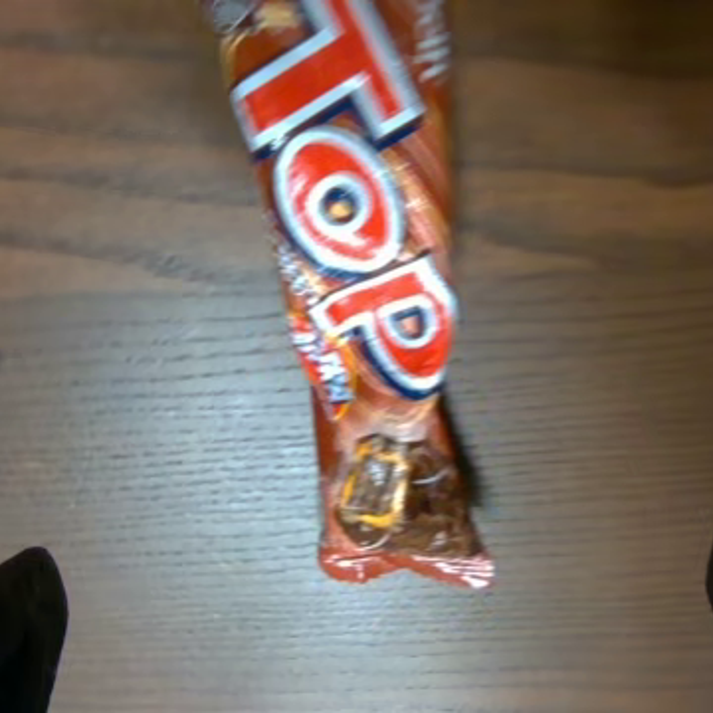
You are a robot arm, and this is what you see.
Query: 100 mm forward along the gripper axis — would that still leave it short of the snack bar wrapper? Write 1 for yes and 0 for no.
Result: 0
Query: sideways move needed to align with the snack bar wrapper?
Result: 6 mm left.
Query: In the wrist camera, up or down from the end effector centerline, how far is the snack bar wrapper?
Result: 71 mm up.
